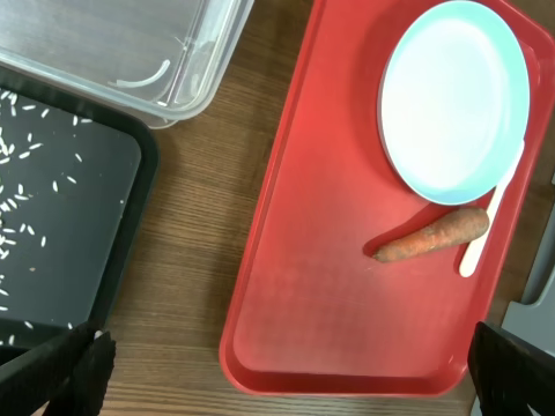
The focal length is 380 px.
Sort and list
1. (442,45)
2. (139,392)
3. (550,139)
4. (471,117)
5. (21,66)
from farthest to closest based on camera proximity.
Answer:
(550,139) → (471,117) → (442,45) → (139,392) → (21,66)

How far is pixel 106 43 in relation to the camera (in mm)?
248

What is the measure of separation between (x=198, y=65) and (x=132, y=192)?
0.331 feet

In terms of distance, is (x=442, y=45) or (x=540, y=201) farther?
(x=540, y=201)

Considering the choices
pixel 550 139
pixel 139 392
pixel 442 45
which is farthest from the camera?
pixel 550 139

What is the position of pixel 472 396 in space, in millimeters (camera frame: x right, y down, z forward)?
(239, 231, 446)

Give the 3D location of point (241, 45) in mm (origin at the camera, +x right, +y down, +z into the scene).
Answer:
(-27, -123, 285)

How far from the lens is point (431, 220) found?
14.72 inches

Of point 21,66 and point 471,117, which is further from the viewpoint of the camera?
point 471,117

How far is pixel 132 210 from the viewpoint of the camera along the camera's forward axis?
0.891 ft

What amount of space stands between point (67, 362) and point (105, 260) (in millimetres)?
208

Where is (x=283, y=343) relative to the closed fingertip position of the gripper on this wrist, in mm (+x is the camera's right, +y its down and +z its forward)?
(3, 88, 241)

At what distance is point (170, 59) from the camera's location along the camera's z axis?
10.31 inches

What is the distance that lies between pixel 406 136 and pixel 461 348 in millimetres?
254

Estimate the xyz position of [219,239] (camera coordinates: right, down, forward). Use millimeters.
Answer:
(-46, 25, 302)

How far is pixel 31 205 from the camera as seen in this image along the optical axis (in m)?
0.249

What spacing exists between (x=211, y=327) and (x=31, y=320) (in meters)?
0.126

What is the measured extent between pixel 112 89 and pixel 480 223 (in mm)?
337

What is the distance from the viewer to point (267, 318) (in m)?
0.326

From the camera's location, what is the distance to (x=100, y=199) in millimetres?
264

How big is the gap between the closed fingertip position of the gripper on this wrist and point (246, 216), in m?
0.215

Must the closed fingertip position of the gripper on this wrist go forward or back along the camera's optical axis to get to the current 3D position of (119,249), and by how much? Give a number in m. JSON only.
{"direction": "forward", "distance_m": 0.177}

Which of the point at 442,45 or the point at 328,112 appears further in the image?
the point at 442,45

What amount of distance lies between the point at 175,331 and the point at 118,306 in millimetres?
48

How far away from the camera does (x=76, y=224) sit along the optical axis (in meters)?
0.261

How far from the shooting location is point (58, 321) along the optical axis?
265 mm

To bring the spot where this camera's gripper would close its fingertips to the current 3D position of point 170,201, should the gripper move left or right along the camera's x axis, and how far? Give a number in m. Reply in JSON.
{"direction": "left", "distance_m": 0.082}
